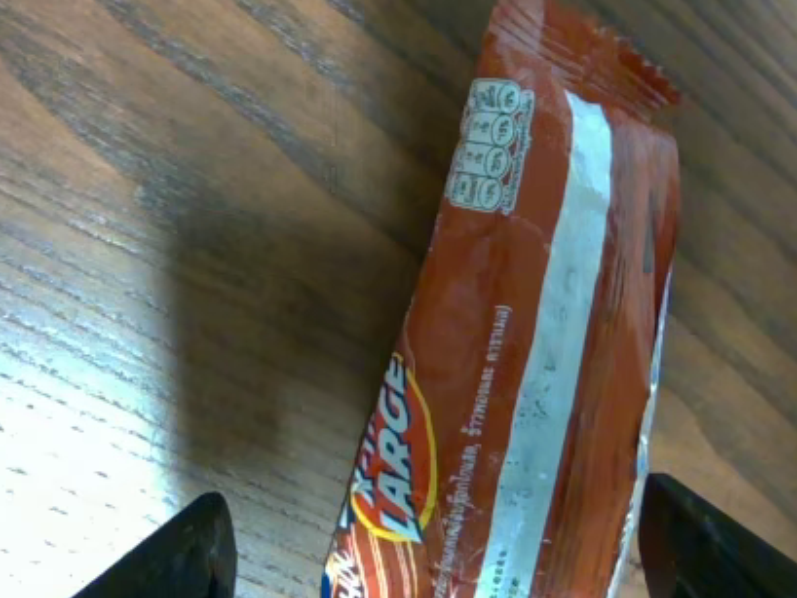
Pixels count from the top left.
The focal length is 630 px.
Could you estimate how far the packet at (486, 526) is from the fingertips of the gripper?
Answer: 1.5 cm
